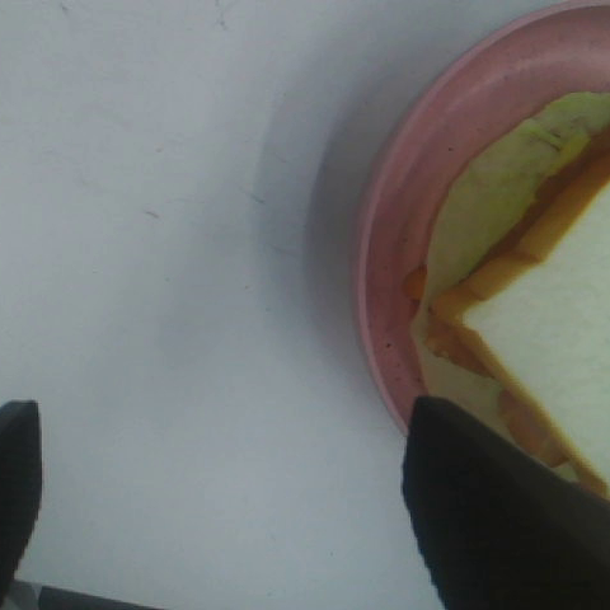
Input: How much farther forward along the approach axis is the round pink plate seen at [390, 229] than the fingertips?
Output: About 0.157 m.
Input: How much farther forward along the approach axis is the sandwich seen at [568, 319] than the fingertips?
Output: About 0.116 m.
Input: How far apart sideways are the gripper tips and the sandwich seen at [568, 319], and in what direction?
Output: It's 0.132 m right.
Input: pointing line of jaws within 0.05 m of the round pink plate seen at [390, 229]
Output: No
